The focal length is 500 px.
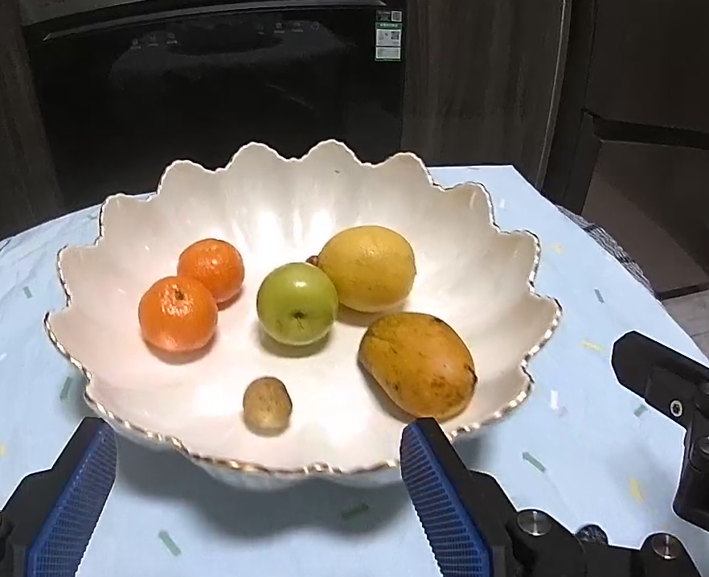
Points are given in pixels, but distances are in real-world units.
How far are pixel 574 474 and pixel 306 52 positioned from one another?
679 millimetres

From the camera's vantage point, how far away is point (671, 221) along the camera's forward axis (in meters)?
0.976

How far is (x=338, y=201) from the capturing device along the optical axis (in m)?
0.387

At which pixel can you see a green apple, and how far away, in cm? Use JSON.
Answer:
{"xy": [297, 303], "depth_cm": 27.4}

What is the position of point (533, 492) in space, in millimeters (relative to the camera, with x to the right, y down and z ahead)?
(98, 105, 234)

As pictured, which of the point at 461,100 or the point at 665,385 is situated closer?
the point at 665,385

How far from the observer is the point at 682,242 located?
1038 millimetres

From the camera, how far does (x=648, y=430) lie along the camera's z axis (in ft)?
0.860

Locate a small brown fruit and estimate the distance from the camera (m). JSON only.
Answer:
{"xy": [266, 404], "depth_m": 0.236}

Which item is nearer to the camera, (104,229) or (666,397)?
(666,397)

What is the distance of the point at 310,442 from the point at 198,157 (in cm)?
64.1

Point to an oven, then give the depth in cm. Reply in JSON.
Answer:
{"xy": [216, 88], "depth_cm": 69.9}

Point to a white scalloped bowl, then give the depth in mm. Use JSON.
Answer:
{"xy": [497, 265], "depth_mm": 311}

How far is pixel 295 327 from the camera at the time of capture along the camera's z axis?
276 millimetres

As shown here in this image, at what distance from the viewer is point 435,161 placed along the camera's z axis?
2.902ft

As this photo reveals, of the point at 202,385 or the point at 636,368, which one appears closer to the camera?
the point at 636,368

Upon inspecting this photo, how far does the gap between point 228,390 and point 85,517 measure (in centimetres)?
18.3

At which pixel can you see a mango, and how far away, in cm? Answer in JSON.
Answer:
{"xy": [417, 366], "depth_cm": 24.3}

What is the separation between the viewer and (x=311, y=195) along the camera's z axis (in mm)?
386

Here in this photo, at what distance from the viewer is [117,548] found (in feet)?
0.620

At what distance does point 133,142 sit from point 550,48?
0.758 meters

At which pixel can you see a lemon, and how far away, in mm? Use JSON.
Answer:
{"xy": [366, 267], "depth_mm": 292}

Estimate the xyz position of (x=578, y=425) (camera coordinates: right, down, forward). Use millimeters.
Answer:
(137, 79, 268)
